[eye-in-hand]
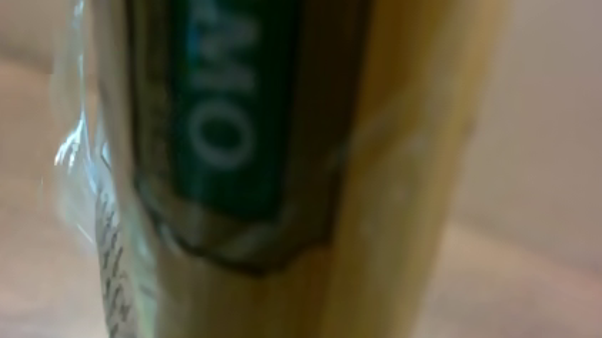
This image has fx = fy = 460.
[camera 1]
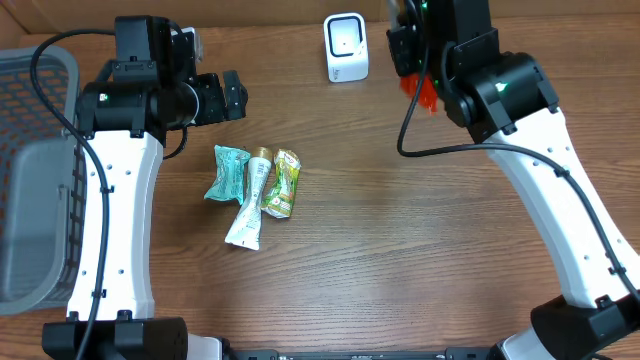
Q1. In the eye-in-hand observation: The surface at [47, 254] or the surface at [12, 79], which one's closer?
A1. the surface at [47, 254]

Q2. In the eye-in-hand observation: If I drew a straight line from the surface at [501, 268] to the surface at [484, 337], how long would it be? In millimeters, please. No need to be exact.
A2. roughly 511mm

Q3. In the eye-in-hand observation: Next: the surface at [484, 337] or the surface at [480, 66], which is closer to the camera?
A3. the surface at [484, 337]

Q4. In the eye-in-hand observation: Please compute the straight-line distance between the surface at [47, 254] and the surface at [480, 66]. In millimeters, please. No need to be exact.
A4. roughly 445mm

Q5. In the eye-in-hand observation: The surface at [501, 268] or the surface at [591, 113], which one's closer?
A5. the surface at [591, 113]

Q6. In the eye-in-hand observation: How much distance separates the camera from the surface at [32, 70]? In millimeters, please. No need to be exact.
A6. roughly 530mm

